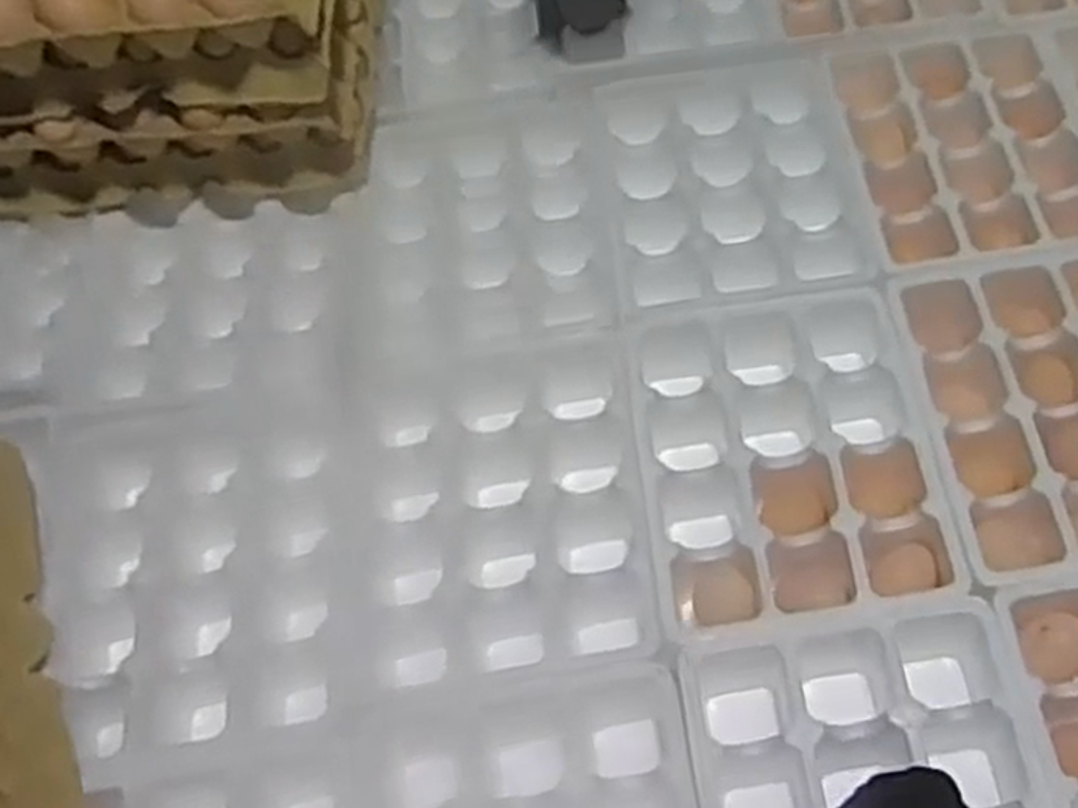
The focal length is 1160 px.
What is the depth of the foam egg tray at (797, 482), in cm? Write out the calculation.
Endpoints: (766, 307), (822, 612)
Real size ≈ 20.4 cm
Size in the image = √((822 - 766)² + (612 - 307)²) = 310 px
Depth = focal length · real size / size in the image = 1160 · 20.4 / 310 = 76.3 cm
